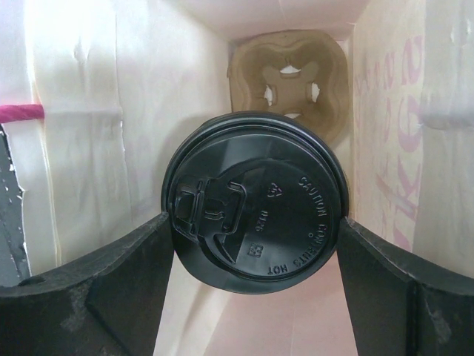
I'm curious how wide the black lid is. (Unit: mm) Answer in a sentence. The black lid measures 81 mm across.
